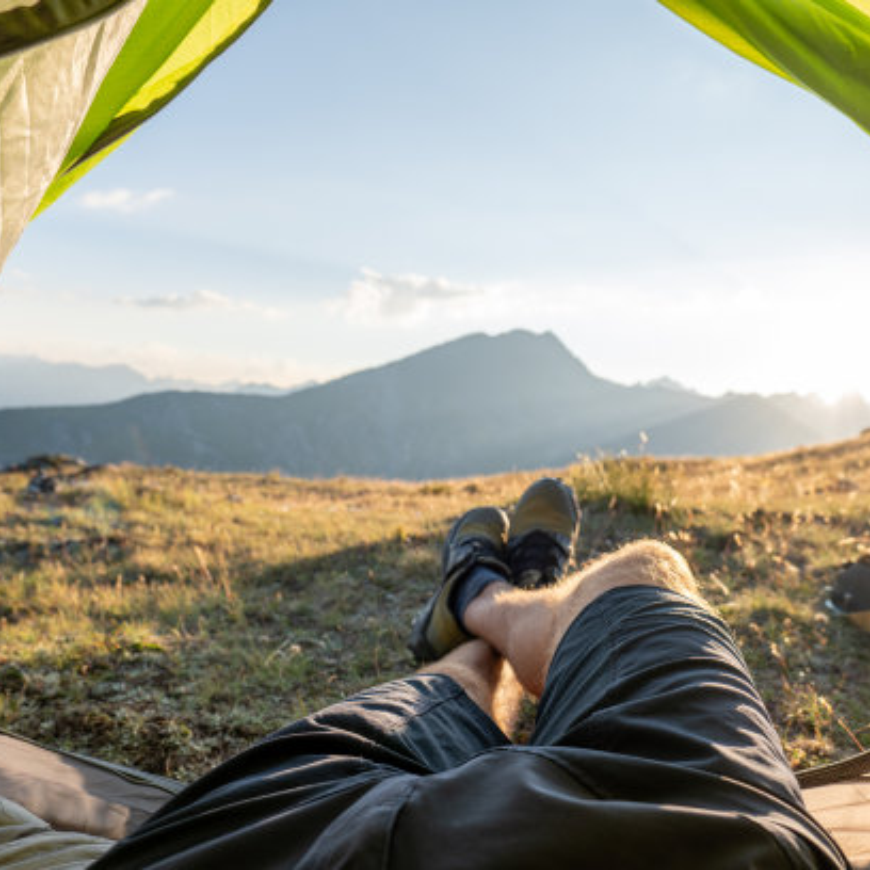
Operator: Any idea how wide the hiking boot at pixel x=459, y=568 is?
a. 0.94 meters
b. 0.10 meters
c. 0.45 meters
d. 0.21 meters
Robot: b
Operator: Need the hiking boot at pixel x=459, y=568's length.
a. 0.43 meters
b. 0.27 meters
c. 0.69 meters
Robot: b
